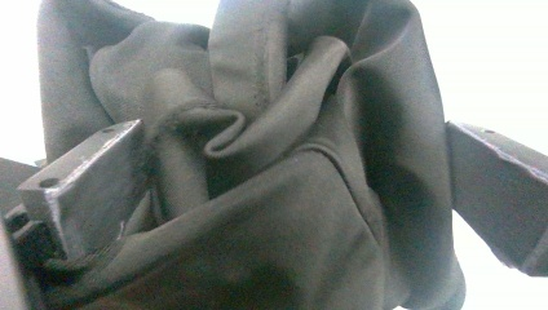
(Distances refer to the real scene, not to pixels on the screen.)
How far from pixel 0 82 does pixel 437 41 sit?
303 millimetres

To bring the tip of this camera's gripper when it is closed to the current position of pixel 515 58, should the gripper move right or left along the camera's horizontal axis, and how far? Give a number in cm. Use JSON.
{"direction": "right", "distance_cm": 19.5}

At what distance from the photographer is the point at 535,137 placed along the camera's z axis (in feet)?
0.68

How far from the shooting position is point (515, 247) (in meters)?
0.07

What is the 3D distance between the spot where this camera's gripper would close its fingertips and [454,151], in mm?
55

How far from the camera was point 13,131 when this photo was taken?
15.2cm

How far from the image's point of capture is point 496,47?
233mm

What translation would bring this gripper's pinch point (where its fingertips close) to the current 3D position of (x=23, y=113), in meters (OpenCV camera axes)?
(-0.146, -0.019, 0.049)

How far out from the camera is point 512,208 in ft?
0.23

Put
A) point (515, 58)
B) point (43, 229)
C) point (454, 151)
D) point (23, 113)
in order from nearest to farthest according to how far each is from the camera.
point (43, 229) → point (454, 151) → point (23, 113) → point (515, 58)

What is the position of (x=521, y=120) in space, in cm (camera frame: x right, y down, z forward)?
(18.7, -2.6, 21.0)

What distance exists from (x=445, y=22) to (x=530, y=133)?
0.11m

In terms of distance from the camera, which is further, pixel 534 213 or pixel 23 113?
pixel 23 113

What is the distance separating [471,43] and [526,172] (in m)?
0.22

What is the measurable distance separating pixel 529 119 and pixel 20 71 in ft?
1.14

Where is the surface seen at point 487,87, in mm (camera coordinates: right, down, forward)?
(167, -53, 217)

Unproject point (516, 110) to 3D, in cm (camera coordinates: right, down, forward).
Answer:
(18.6, -3.4, 21.3)

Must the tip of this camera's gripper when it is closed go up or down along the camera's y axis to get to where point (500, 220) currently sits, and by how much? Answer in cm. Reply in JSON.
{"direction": "down", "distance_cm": 2.2}

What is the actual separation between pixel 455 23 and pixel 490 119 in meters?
0.09

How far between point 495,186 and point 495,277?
12.8 centimetres

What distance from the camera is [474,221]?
80mm

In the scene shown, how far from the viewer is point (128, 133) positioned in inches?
3.07

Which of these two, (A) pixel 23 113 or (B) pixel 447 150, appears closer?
(B) pixel 447 150

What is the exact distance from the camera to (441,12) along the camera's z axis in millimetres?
239

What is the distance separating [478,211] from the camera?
7.9 centimetres

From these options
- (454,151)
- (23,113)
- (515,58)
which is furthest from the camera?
(515,58)
